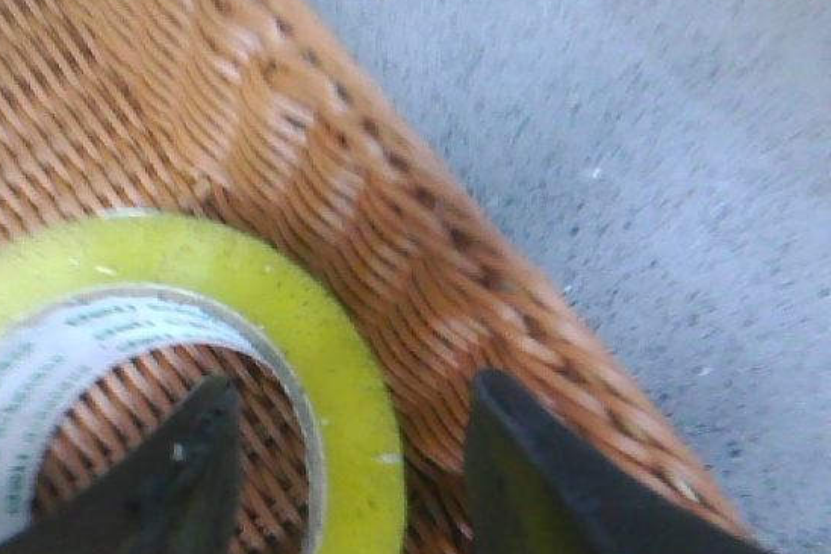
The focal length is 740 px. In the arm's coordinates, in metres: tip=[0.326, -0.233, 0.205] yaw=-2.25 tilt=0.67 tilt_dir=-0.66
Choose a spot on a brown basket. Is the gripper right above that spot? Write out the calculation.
Brown basket: at (68, 67)
Spot straight below the gripper: (343, 467)
Offset right in the image ~ -0.086 m
Offset up in the image ~ 0.116 m
Image right, in the arm's axes = (cos(yaw), sin(yaw)) = (cos(-2.25), sin(-2.25)) = (-0.628, -0.778)
Image up, in the arm's axes = (-sin(yaw), cos(yaw)) = (0.778, -0.628)
Move = offset right * image right + offset up * image up = -0.086 * (-0.628, -0.778) + 0.116 * (0.778, -0.628) = (0.144, -0.006) m
Target = tip + move = (0.326, -0.233) + (0.144, -0.006) = (0.470, -0.239) m
Length of the move = sqrt(0.144**2 + (-0.006)**2) = 0.144 m
Lined up (within 0.02 m)? 0.144 >= 0.02, so no
